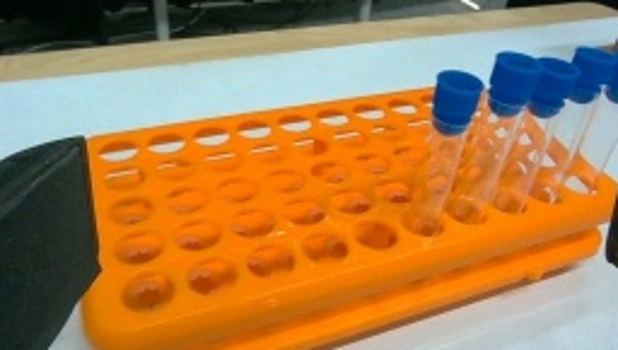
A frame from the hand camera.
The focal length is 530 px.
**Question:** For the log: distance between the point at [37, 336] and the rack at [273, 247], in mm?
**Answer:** 135 millimetres

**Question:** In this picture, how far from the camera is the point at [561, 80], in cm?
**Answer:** 19.3 centimetres

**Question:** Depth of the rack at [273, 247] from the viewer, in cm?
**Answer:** 20.7 centimetres

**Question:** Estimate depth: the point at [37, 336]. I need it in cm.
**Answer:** 7.5 centimetres

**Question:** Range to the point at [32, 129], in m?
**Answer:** 0.341 metres

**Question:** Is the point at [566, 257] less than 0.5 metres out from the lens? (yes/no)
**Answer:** Yes

